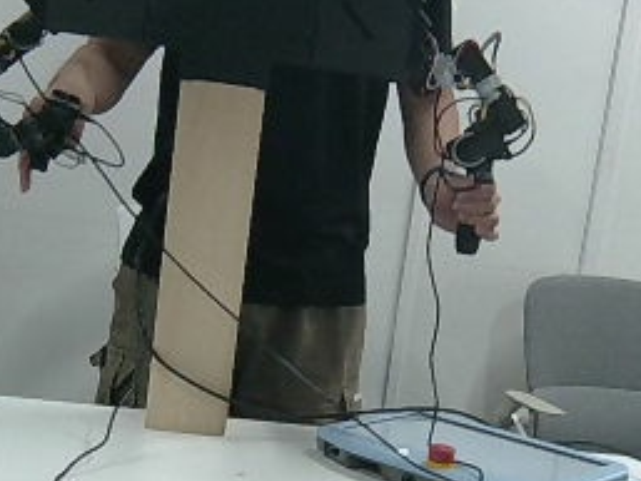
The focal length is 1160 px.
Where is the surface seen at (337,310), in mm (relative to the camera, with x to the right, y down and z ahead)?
(24, 97, 1595)

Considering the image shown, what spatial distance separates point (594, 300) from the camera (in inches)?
102.60

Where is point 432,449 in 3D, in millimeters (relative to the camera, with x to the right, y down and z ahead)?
(127, 237, 1302)

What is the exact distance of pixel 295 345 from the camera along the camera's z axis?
5.189ft

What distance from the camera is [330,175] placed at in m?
1.52

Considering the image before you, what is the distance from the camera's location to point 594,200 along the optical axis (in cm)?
275.6

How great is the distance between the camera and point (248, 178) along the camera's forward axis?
1.28 meters

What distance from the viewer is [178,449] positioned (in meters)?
1.28

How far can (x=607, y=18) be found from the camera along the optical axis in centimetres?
273.6

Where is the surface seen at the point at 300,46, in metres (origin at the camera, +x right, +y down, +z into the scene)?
(-0.021, -0.204, 1.245)

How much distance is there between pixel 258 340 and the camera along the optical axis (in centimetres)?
155.1

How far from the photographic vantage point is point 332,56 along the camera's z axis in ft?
4.11
